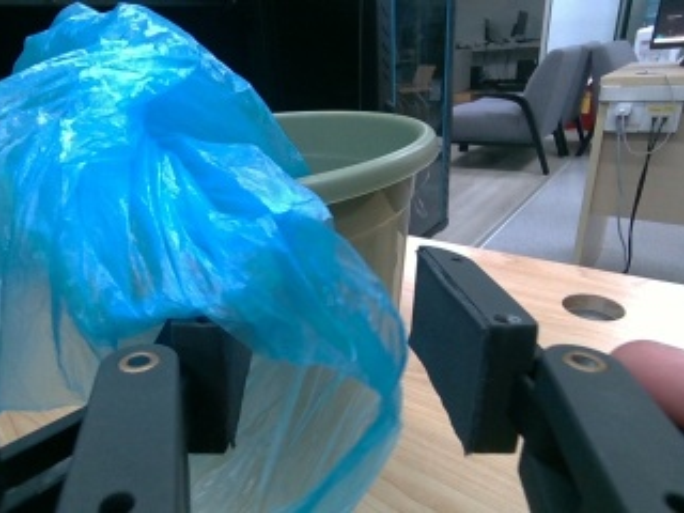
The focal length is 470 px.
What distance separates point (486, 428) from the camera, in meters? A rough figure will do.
Approx. 0.09 meters.
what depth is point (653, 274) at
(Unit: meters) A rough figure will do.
Approx. 1.89 meters.
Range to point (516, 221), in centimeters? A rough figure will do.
Approx. 246 centimeters.
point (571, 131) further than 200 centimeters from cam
Yep.
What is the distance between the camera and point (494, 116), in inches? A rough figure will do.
Approx. 128 inches.
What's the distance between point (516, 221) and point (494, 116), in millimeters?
Approx. 1113 millimeters.
